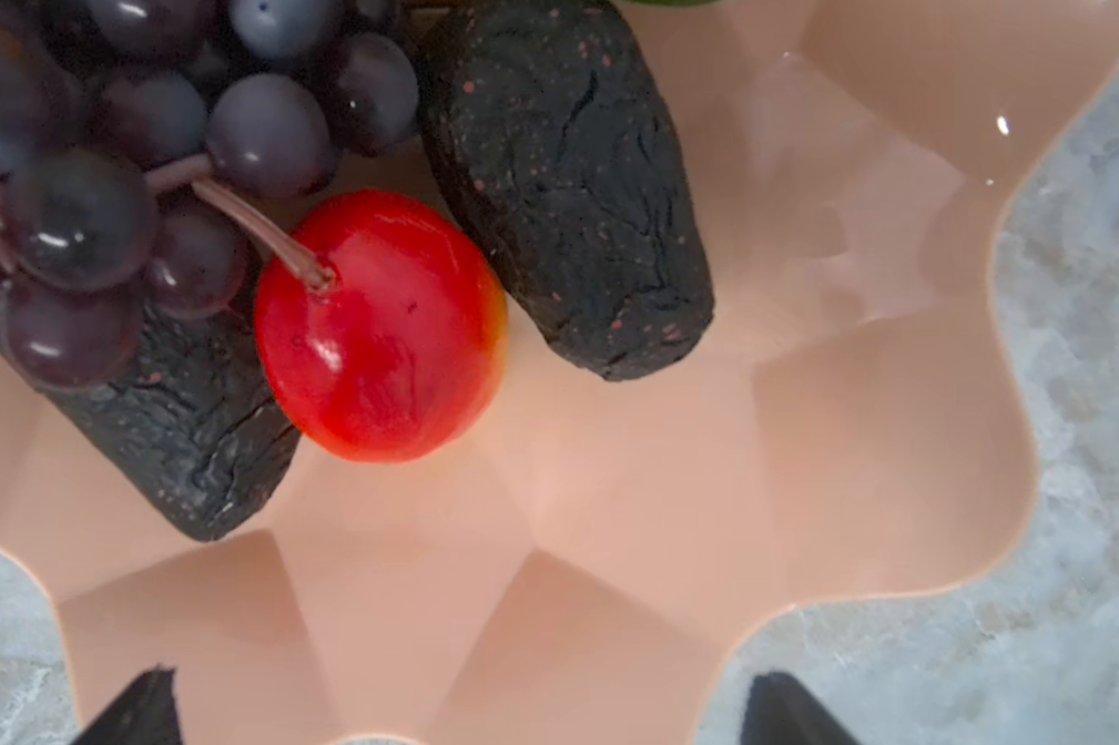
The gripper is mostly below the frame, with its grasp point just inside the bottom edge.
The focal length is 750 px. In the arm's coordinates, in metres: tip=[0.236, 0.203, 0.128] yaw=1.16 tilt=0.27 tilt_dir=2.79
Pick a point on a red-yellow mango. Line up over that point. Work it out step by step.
Red-yellow mango: pixel (376, 328)
Spot straight below the gripper: (485, 411)
Offset right in the picture ~ -0.018 m
Offset up in the picture ~ 0.037 m
Picture right, in the arm's axes = (cos(yaw), sin(yaw)) = (cos(1.16), sin(1.16)) = (0.399, 0.917)
Picture up, in the arm's axes = (-sin(yaw), cos(yaw)) = (-0.917, 0.399)
Move = offset right * picture right + offset up * picture up = -0.018 * (0.399, 0.917) + 0.037 * (-0.917, 0.399) = (-0.041, -0.002) m
Goal = tip + move = (0.236, 0.203) + (-0.041, -0.002) = (0.195, 0.201) m
Distance to move = sqrt((-0.041)**2 + (-0.002)**2) = 0.041 m
Lined up to begin with (within 0.02 m)? 0.041 >= 0.02, so no
